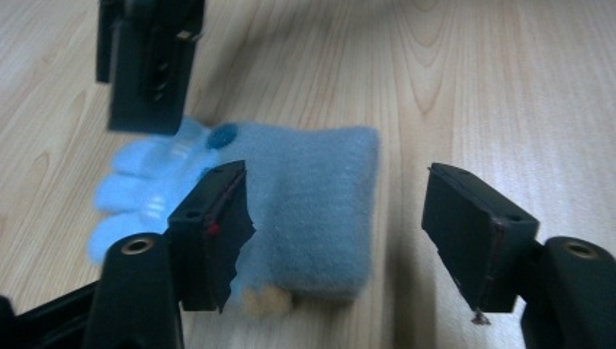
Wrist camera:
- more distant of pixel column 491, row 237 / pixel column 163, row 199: pixel column 163, row 199
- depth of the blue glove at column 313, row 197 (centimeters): 11.8
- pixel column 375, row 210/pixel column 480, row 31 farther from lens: pixel column 480, row 31
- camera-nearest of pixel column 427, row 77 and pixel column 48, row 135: pixel column 427, row 77
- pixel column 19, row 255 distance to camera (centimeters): 15.9
